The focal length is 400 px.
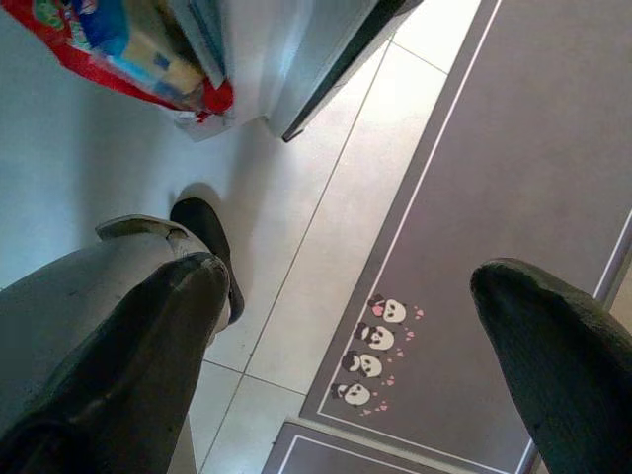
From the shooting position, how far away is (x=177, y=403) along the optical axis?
0.077m

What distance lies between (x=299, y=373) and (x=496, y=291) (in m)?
0.601

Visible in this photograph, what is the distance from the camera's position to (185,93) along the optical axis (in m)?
0.294

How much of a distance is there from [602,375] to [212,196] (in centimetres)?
56.8

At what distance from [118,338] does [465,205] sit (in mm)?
655

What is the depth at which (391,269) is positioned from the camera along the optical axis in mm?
648

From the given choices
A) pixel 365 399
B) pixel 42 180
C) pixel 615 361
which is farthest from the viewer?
pixel 365 399

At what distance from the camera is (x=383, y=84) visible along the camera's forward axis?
61.3 cm

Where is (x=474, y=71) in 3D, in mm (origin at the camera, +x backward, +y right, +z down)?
(-637, 252, -255)

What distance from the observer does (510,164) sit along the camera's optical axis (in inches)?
25.96

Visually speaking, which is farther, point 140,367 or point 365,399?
point 365,399

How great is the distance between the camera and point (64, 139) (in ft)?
1.775

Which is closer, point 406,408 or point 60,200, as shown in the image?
point 60,200

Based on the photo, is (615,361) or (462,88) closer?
(615,361)

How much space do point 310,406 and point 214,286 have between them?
62.2cm

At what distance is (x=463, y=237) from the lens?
661 millimetres

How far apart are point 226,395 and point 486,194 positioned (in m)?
0.534

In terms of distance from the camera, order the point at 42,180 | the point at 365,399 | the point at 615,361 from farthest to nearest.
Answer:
1. the point at 365,399
2. the point at 42,180
3. the point at 615,361

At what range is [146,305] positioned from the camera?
0.071 metres

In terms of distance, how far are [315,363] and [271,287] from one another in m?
0.148

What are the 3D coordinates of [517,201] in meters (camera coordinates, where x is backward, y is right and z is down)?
(-0.669, 0.338, -0.049)

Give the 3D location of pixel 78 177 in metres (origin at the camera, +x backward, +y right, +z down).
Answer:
(-0.551, -0.330, -0.075)

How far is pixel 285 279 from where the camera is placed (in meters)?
0.627
